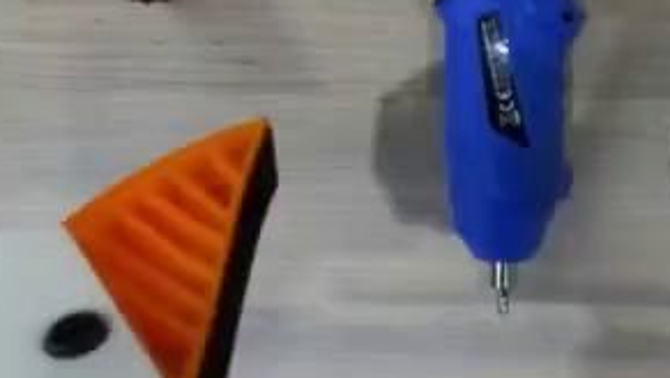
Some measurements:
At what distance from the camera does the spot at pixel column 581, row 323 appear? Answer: 356 millimetres
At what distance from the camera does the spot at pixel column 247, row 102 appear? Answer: 370 millimetres
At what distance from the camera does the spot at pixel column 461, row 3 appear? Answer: 305 millimetres
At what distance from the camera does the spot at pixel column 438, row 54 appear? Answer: 349 millimetres
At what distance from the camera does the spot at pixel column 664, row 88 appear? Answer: 331 millimetres
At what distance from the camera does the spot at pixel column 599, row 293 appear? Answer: 352 millimetres
